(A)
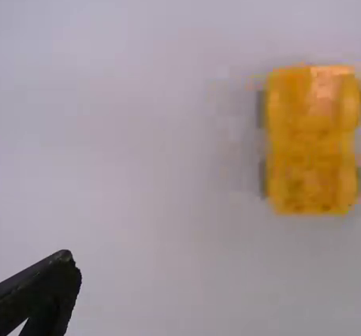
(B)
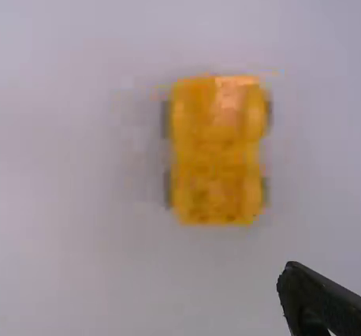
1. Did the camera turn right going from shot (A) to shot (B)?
yes
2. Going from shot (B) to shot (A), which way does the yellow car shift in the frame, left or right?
right
